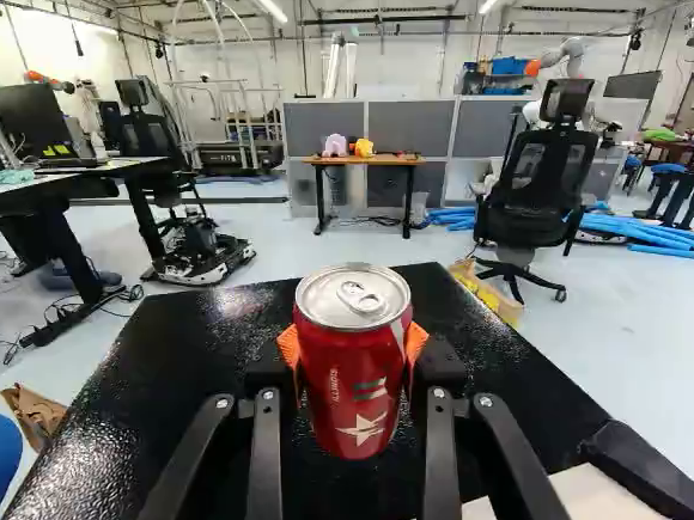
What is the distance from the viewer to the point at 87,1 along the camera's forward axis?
218.67 inches

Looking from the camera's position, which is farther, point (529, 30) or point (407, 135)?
point (529, 30)

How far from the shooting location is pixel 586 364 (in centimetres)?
130.5

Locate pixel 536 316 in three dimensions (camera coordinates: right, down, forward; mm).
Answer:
(1123, 336, 1654)

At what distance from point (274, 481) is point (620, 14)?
9.980 m

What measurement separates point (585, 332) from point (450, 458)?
6.323 feet

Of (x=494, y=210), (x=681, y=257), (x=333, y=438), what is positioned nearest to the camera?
(x=333, y=438)

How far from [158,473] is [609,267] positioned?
9.742 feet

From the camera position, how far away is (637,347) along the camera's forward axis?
1.397 meters

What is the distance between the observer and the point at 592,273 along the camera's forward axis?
6.920 ft

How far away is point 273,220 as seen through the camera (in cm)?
340.3

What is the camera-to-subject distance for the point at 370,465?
203 mm

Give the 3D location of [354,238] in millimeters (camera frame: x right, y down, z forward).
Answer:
(81, -202, 2857)

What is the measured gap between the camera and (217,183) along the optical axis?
5355 millimetres

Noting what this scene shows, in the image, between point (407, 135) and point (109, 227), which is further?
point (109, 227)

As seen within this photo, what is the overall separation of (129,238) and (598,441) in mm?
3708

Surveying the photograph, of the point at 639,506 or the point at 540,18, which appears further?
the point at 540,18

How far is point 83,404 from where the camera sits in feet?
0.811

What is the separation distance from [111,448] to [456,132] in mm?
3252

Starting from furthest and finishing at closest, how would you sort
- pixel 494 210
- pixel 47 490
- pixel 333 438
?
pixel 494 210, pixel 47 490, pixel 333 438

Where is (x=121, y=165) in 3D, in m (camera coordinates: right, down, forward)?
(-1.305, -0.543, 1.705)

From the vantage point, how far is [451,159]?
2.993m

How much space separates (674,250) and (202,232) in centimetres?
378.8
